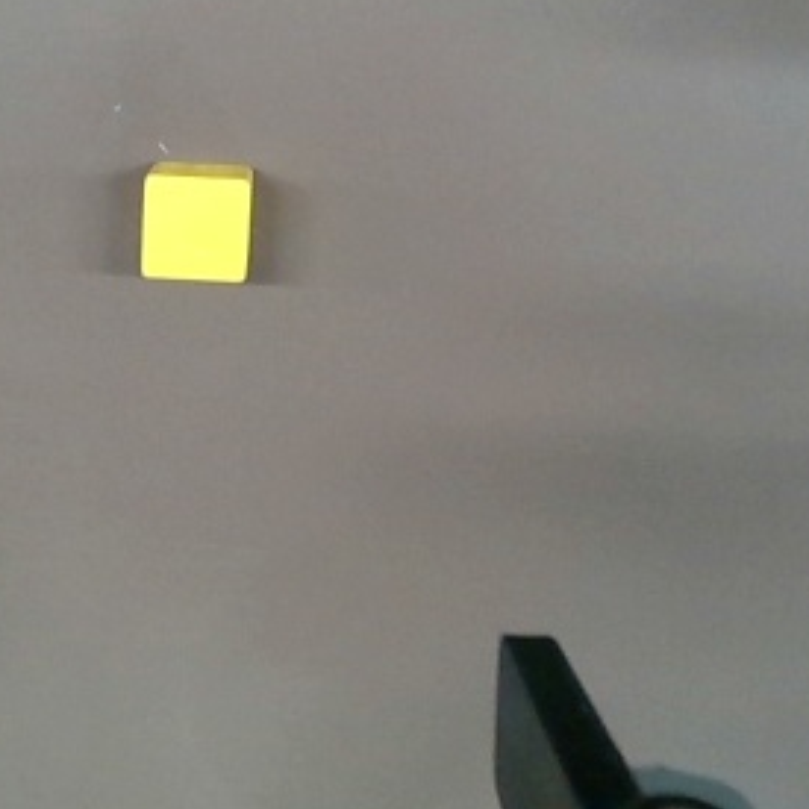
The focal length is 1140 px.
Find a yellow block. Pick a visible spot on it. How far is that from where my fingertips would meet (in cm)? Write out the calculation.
Where the fingertips would meet: pixel (173, 663), depth ≈ 16.4 cm
Yellow block: pixel (198, 207), depth ≈ 52.9 cm
Forward = object depth - fingertip depth = 52.9 - 16.4 = 36.5 cm
Right of the fingertips ≈ -1.2 cm
Down from the fingertips ≈ -7.9 cm
Distance = √(forward² + right² + down²) = √(36.5² + (-1.2)² + (-7.9)²) = 37.4 cm
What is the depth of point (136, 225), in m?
0.58
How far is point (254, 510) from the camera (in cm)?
61.5
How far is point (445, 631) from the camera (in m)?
0.63
